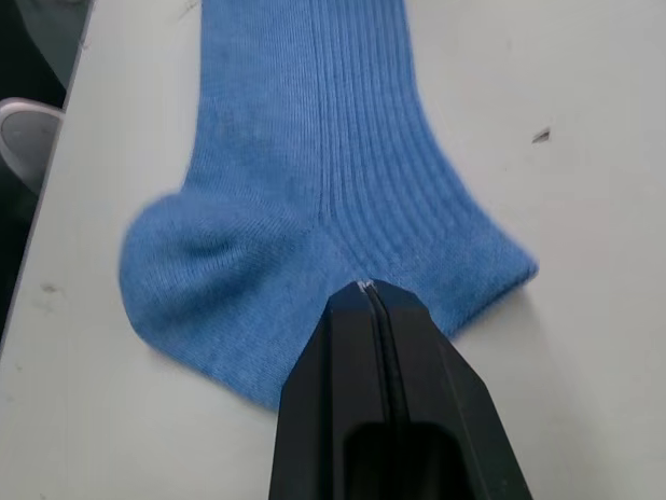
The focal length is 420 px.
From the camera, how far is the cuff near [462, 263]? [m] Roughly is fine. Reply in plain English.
The cuff near [462, 263] appears at a camera distance of 0.11 m.
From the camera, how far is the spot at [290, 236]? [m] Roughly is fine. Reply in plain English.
The spot at [290, 236] appears at a camera distance of 0.12 m.
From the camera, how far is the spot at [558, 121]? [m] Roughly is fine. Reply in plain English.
The spot at [558, 121] appears at a camera distance of 0.14 m.
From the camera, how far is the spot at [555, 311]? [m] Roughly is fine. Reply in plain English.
The spot at [555, 311] appears at a camera distance of 0.11 m.
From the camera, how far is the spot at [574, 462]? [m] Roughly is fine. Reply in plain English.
The spot at [574, 462] appears at a camera distance of 0.09 m.
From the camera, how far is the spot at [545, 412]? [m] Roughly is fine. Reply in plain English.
The spot at [545, 412] appears at a camera distance of 0.10 m.
